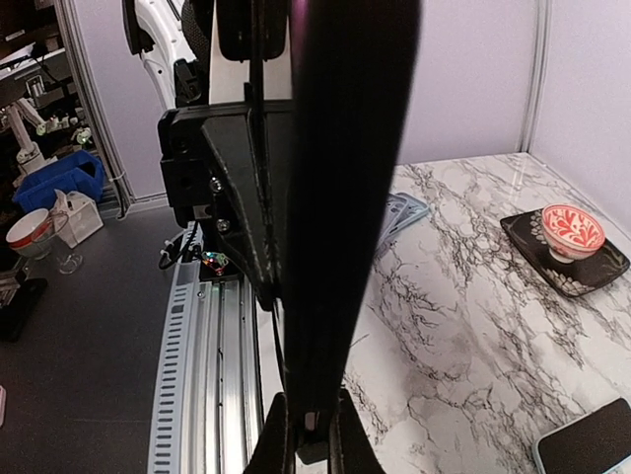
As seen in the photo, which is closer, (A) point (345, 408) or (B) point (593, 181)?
(A) point (345, 408)

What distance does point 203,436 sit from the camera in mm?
309

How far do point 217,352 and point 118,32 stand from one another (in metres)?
0.610

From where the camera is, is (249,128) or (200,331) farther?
(200,331)

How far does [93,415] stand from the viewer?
0.324 meters

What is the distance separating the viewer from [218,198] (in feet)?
0.476

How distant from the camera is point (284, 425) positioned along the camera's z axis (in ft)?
0.252

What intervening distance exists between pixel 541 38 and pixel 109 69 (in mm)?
992

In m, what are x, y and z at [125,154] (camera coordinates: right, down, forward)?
(-0.399, -0.176, 0.662)

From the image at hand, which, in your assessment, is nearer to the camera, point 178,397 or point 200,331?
point 178,397

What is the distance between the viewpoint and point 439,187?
644mm

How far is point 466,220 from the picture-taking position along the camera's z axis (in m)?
0.553

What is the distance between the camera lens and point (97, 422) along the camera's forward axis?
317 millimetres

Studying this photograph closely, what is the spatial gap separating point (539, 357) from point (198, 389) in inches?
16.22

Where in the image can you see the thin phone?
(587, 440)

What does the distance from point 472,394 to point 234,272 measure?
0.362 meters

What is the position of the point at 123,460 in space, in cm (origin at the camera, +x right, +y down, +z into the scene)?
(-20.4, 25.0, 28.2)

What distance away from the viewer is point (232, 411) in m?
0.333
